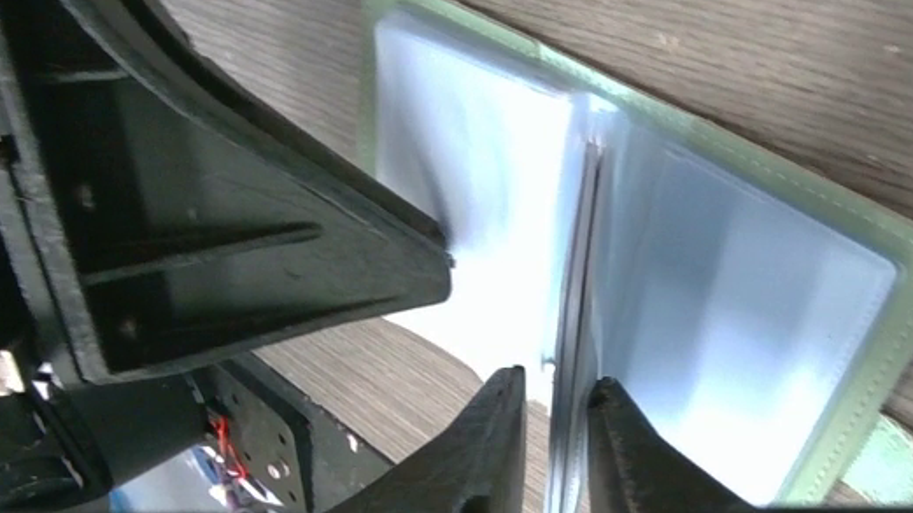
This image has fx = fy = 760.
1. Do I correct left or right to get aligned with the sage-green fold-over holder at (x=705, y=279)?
Right.
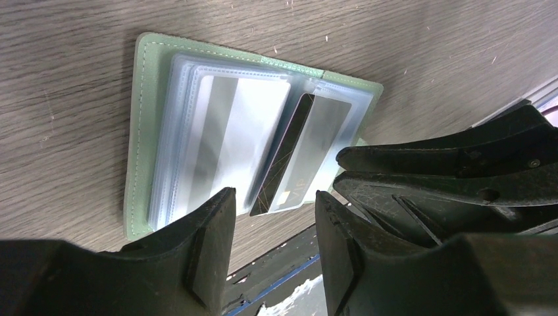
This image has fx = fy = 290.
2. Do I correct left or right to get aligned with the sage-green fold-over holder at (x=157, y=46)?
Left.
